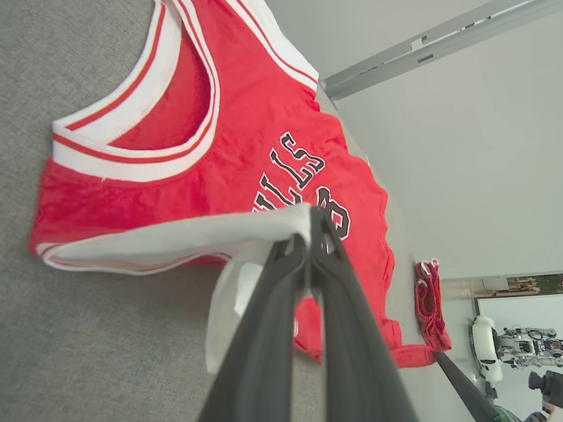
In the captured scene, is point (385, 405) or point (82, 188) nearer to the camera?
point (385, 405)

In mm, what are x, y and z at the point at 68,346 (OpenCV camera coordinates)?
(-110, 70, 158)

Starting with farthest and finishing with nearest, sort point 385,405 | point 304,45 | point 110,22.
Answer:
point 304,45 > point 110,22 > point 385,405

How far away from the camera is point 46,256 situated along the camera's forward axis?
0.493 feet

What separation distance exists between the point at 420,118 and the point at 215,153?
74.0 cm

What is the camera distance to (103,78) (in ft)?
0.585

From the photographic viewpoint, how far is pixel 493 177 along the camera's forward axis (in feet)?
2.983

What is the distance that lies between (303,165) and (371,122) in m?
0.609

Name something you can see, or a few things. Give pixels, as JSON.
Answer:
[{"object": "white cloth", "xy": [195, 239]}]

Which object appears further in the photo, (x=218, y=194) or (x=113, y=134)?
(x=218, y=194)

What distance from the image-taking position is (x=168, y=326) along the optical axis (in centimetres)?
19.7

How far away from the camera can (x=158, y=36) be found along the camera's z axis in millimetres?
212

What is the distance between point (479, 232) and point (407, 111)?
2.212 feet

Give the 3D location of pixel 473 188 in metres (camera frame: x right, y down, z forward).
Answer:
(0.650, -0.076, 0.968)

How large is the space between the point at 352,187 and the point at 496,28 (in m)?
0.525

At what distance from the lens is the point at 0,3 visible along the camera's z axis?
0.143m

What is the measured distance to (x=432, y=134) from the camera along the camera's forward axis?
0.828m

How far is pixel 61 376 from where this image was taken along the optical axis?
0.510 feet
